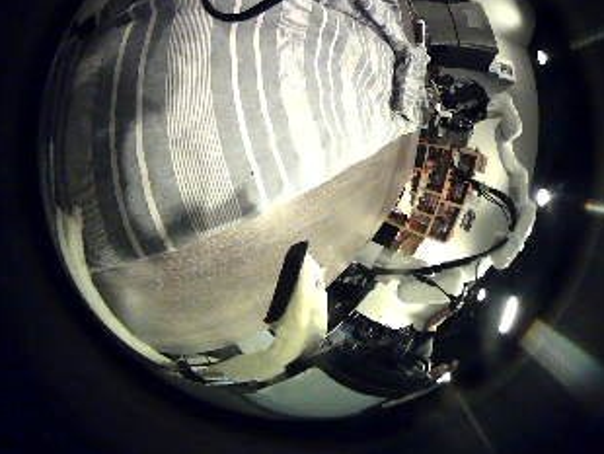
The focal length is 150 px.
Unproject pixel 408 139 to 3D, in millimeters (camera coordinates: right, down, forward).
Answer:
(365, -251, 362)

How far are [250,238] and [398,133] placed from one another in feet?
0.988

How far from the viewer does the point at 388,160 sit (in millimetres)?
275

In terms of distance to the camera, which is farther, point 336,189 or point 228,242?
point 336,189

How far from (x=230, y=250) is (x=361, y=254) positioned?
1.642 ft

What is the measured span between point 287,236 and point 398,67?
29.4cm

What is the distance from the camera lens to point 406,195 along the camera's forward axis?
1481 millimetres

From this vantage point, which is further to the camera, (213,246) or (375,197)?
(375,197)

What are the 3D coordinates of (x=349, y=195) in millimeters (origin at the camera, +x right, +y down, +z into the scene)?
(68, -41, 206)

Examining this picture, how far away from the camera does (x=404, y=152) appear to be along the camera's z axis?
37.3cm

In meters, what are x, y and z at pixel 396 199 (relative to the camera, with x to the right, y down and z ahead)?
(0.372, -0.076, 0.528)

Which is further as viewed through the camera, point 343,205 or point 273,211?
point 343,205

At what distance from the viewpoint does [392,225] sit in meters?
2.542

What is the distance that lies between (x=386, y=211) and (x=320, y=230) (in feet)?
1.213

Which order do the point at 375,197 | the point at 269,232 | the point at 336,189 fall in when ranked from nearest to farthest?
the point at 269,232
the point at 336,189
the point at 375,197

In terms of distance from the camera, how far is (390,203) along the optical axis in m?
0.458

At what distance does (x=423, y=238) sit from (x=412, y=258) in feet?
8.194

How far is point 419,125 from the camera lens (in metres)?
0.274

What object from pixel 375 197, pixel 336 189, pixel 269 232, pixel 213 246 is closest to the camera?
pixel 213 246

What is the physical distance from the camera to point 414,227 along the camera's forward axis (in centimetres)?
231.3

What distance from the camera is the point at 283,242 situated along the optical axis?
0.155 metres

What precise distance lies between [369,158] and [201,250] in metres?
0.235

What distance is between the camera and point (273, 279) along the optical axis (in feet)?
0.593
